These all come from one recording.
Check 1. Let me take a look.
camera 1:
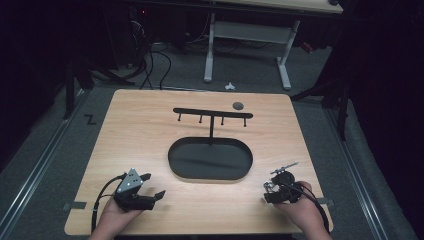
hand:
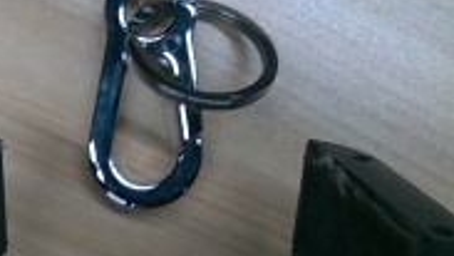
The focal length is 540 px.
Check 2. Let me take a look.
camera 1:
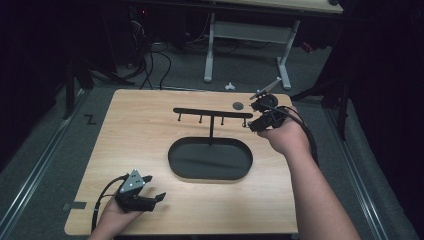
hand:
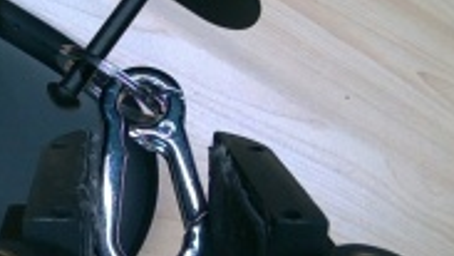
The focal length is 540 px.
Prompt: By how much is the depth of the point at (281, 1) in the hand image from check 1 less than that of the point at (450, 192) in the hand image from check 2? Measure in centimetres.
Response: 24.5

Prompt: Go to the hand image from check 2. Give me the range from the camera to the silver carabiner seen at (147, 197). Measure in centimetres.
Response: 30.3

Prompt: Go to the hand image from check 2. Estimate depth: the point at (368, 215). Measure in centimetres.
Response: 34.7

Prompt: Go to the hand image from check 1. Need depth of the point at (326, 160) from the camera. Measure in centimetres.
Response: 9.1

